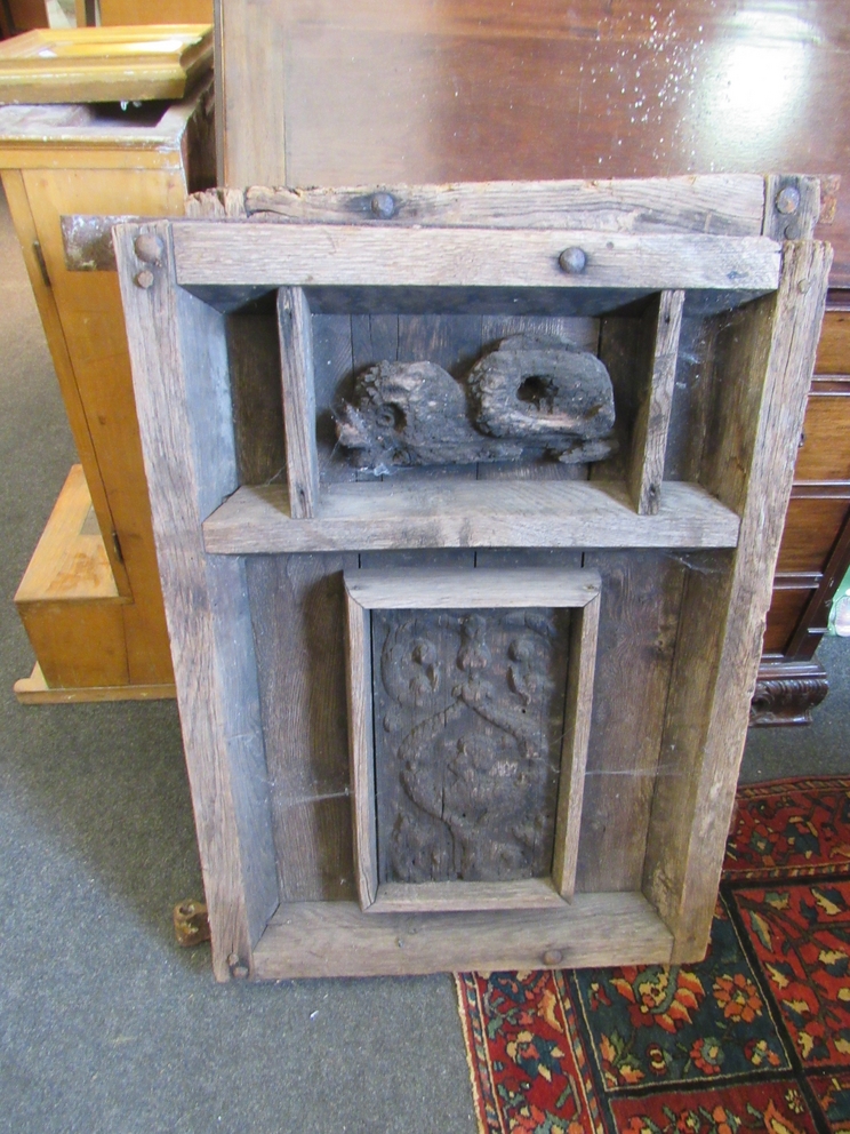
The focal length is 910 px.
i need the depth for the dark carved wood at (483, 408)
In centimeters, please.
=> 110.5cm
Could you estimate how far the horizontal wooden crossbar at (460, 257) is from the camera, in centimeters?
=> 101.0cm
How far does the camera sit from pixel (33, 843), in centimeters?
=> 159.8cm
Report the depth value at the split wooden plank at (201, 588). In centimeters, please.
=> 111.8cm
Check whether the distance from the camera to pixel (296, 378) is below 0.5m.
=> no
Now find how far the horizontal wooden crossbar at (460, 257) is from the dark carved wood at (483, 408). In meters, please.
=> 0.181m
